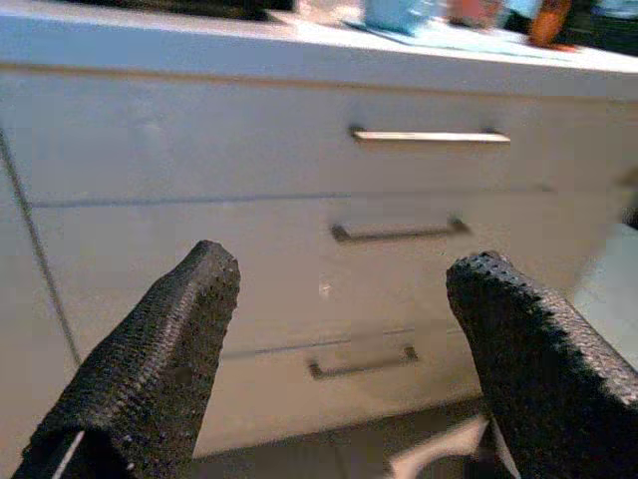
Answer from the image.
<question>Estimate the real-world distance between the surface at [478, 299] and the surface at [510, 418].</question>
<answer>About 1.0 in.</answer>
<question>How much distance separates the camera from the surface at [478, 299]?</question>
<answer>Roughly 3.5 in.</answer>
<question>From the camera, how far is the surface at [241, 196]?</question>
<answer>Around 16.6 in.</answer>
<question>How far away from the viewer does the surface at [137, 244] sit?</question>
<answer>I'd estimate 16.5 in.</answer>
